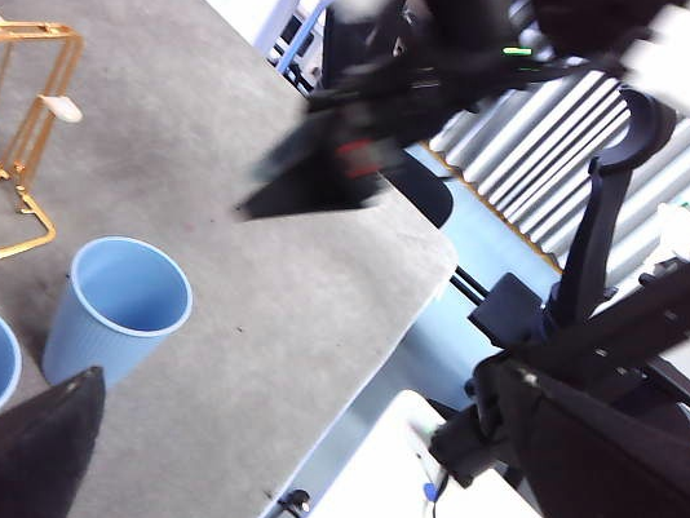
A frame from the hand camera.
Input: How far do I need to slide sideways to line up with the blue cup seen at (128, 296)?
Output: 131 millimetres to the left
Input: Would the blue cup seen at (128, 296) remain out ahead of the end effector after it moves 130 millimetres forward?
Output: yes
